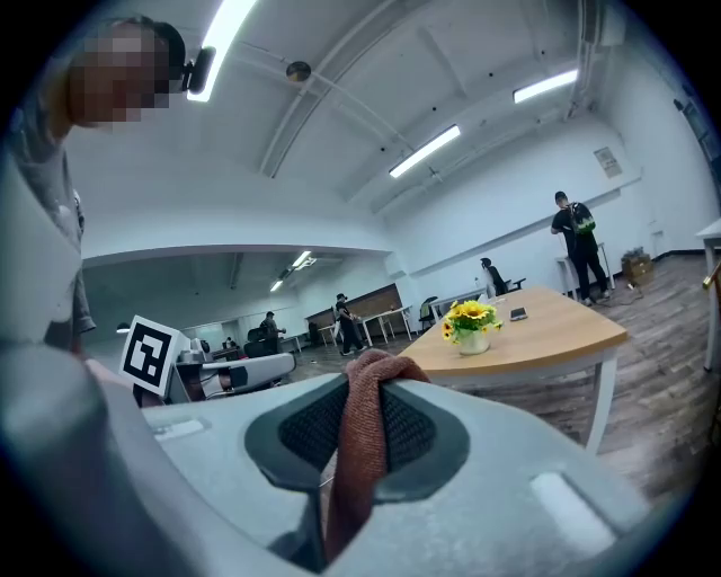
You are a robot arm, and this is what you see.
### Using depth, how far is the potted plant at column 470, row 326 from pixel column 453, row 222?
approx 339.4 centimetres

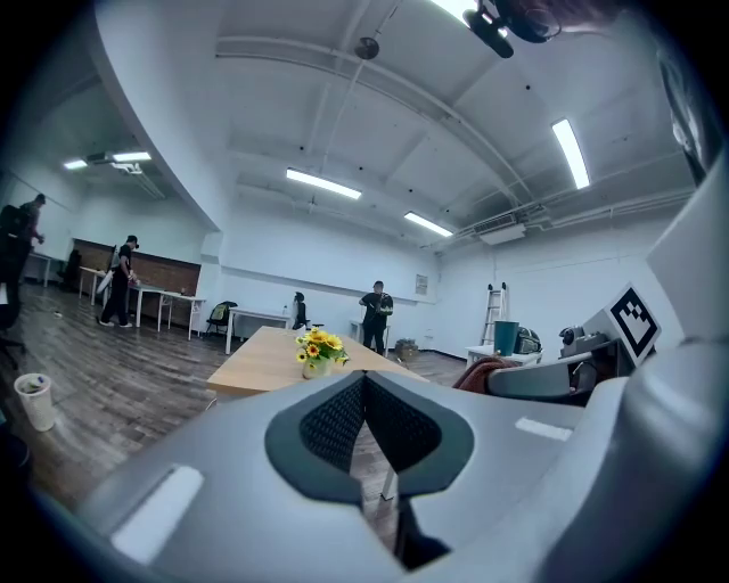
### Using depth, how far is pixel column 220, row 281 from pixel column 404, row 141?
approx 417.5 centimetres

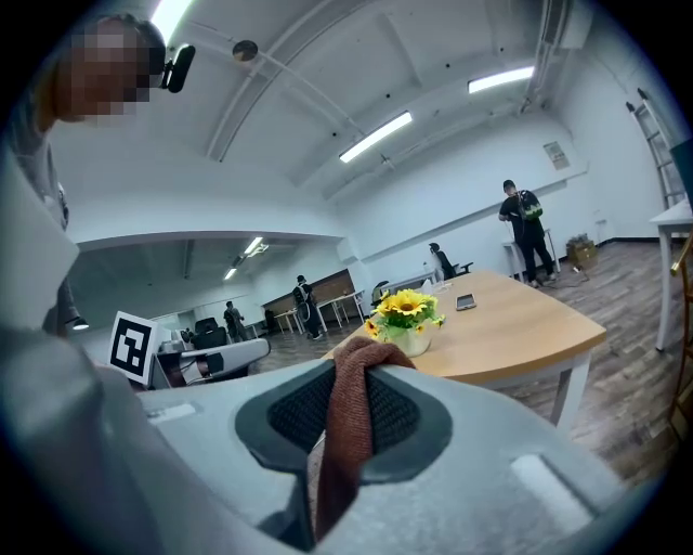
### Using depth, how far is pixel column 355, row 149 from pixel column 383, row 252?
approx 224.5 centimetres

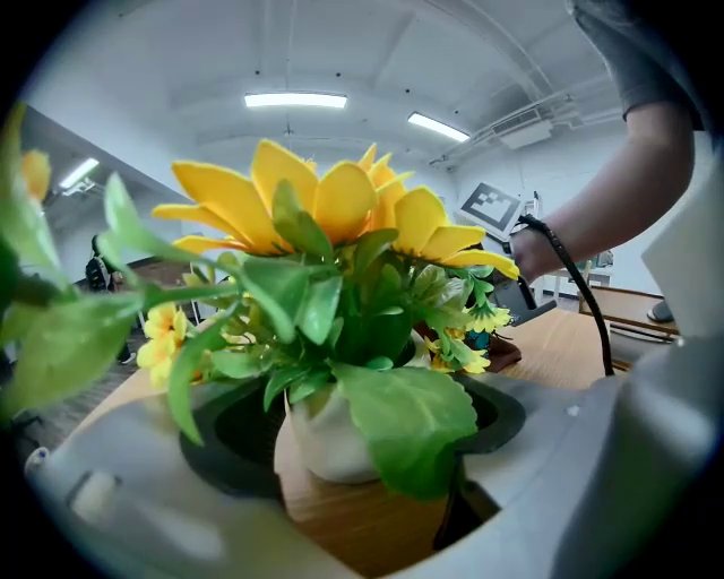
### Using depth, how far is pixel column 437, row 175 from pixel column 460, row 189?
approx 71.5 centimetres

